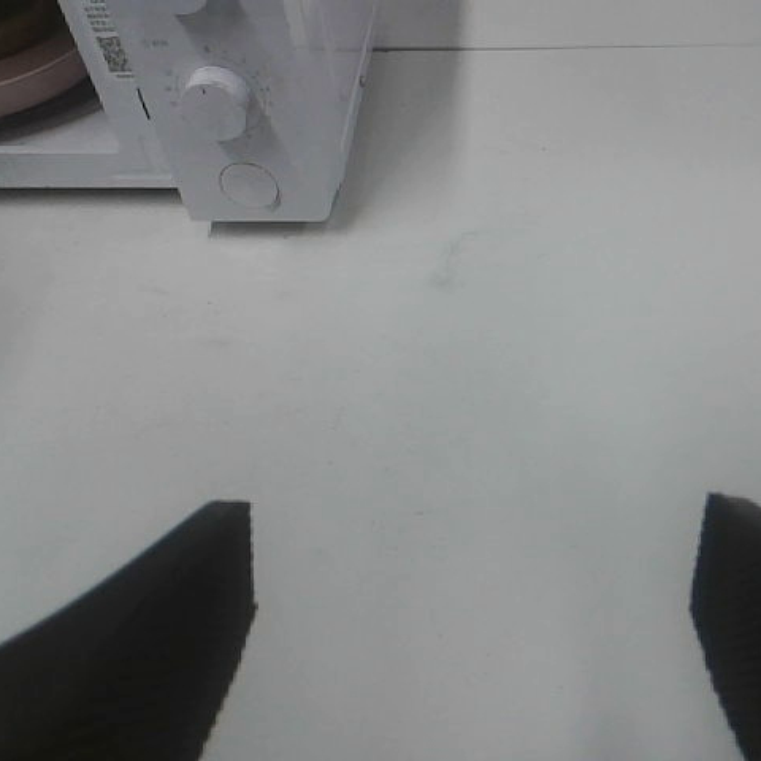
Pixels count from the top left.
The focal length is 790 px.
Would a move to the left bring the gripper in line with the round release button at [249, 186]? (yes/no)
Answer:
Yes.
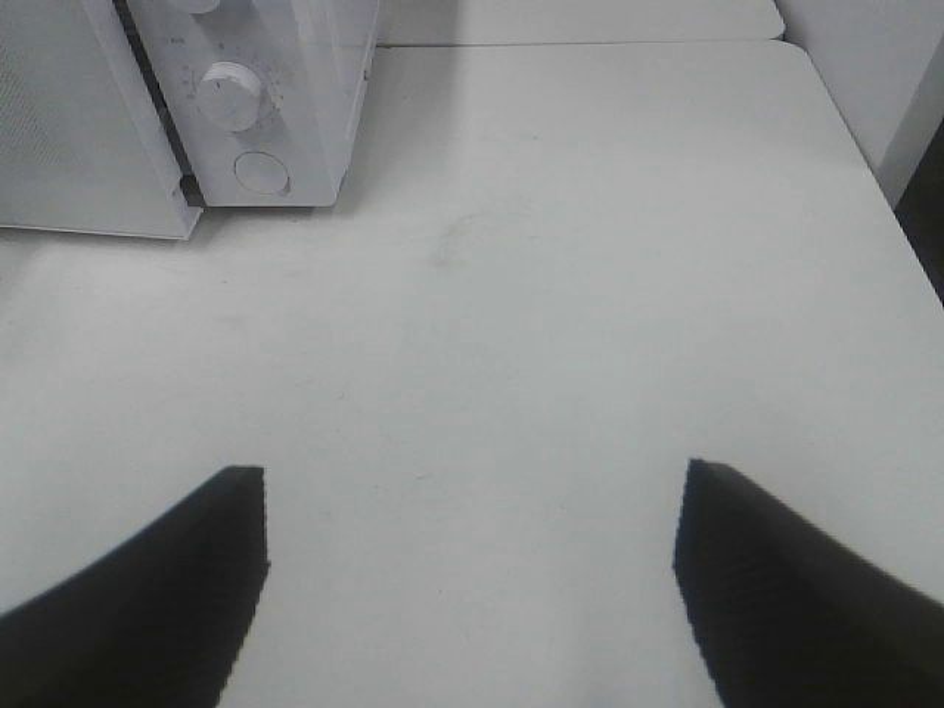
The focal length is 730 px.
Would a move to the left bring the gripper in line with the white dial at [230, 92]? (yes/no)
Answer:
Yes.
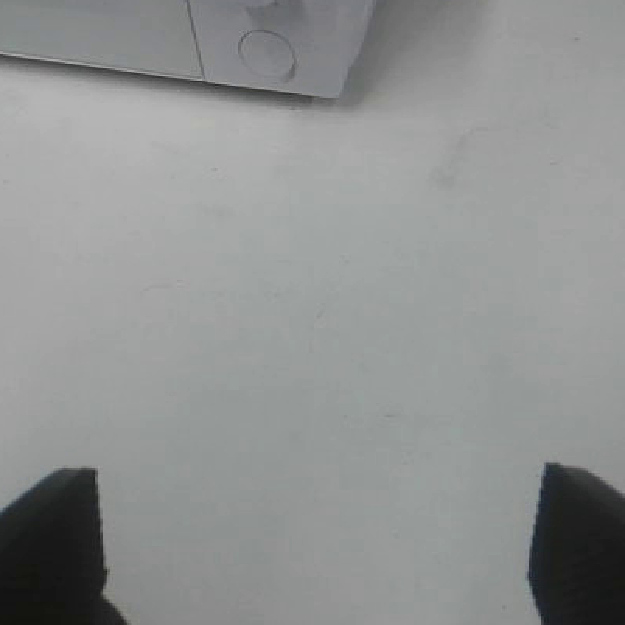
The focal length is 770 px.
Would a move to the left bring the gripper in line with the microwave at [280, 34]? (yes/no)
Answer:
Yes.
